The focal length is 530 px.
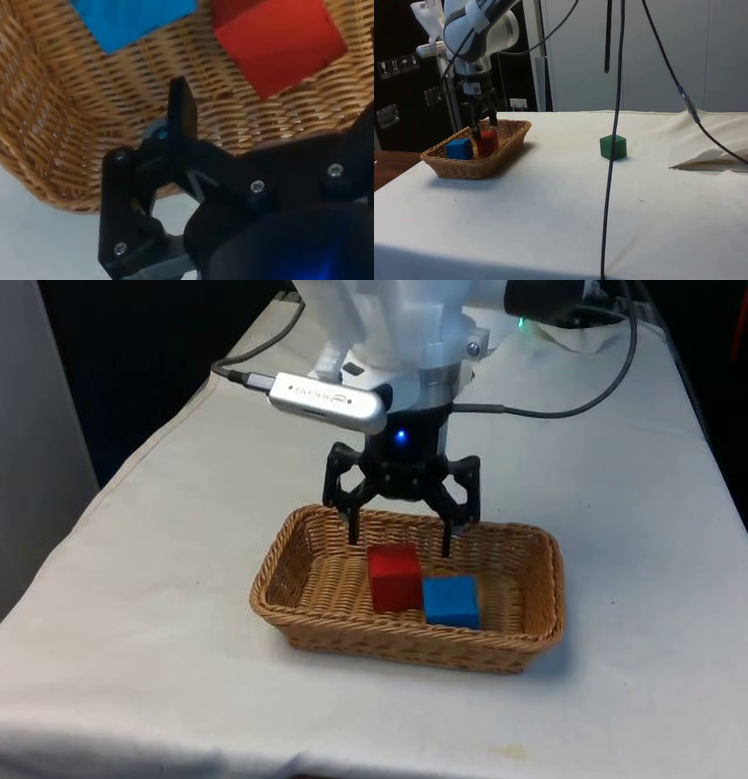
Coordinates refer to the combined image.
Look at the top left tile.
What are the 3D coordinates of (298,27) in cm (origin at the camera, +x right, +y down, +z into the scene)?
(5.2, -5.3, 24.6)

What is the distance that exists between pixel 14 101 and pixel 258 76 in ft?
0.443

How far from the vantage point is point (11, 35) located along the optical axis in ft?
0.961

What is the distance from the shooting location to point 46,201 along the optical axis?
1.067 feet

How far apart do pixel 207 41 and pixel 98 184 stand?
112 millimetres

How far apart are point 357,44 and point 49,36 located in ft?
0.586

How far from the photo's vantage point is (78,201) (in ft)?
1.067

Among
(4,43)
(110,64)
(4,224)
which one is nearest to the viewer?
(4,43)

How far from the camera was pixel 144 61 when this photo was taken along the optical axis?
315 millimetres

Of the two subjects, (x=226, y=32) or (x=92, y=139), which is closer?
(x=226, y=32)

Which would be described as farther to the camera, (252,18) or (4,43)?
(4,43)

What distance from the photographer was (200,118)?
329 millimetres

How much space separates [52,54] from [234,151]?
0.395ft

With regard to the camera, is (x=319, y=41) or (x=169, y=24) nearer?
(x=319, y=41)

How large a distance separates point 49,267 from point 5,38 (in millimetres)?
239

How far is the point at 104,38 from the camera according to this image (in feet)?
0.820

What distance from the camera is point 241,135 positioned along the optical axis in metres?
0.317

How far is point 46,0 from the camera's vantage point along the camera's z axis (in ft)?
0.955

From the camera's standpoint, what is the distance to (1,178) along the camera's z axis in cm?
39.3

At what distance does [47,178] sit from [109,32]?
0.111 m

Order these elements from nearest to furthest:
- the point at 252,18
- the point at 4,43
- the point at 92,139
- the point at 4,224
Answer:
the point at 252,18 → the point at 4,43 → the point at 92,139 → the point at 4,224

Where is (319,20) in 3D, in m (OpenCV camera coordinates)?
(0.062, -0.056, 0.244)

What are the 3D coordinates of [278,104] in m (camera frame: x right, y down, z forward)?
(0.056, -0.022, 0.321)
